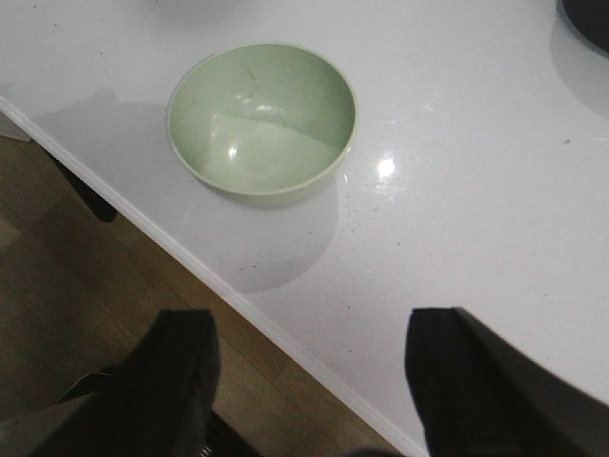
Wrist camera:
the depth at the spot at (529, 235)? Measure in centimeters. 34.8 centimeters
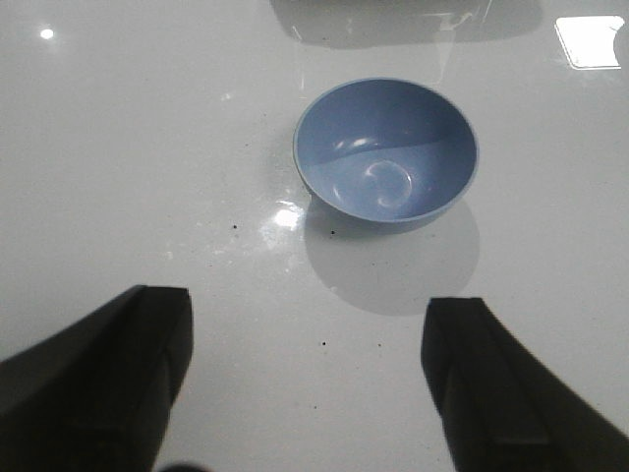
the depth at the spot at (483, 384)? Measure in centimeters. 8.2 centimeters
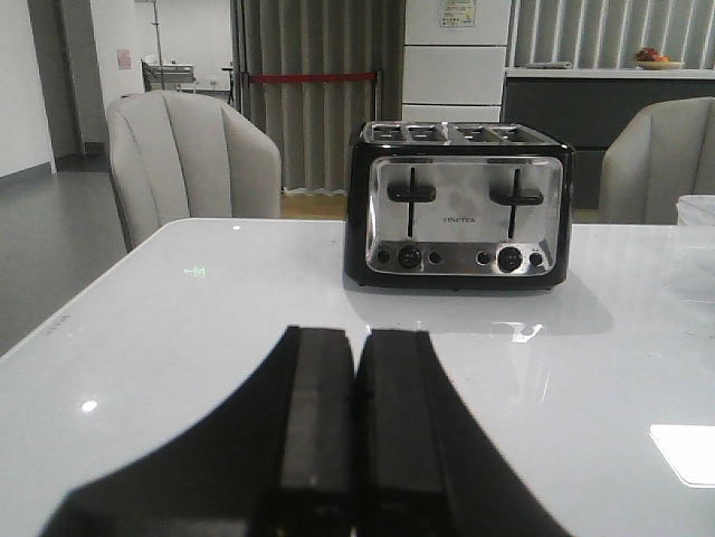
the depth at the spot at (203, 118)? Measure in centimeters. 154.0 centimeters
